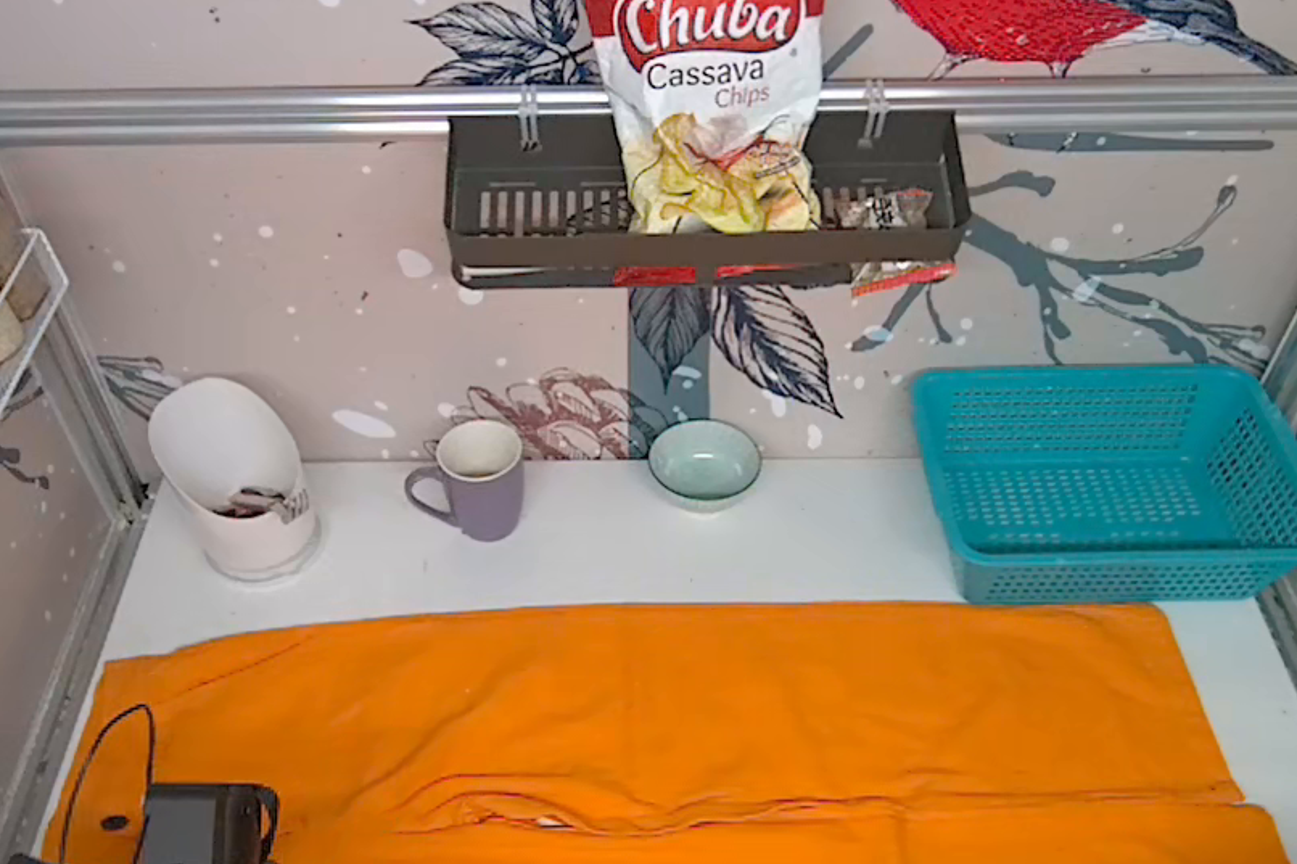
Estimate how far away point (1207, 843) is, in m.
0.969
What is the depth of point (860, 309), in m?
1.160
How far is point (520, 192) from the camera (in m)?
0.962
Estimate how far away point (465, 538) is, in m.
1.186
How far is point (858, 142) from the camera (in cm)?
94.6
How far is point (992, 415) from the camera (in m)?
1.208
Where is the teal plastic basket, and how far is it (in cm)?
(1096, 481), 123.5 cm
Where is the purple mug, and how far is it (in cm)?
(480, 462), 117.0 cm
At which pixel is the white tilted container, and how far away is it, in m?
(230, 457), 1.099 m
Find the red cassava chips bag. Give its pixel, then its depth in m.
(710, 20), 0.813 m
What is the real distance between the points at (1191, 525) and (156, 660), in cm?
102.9
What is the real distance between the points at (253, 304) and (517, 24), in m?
0.374
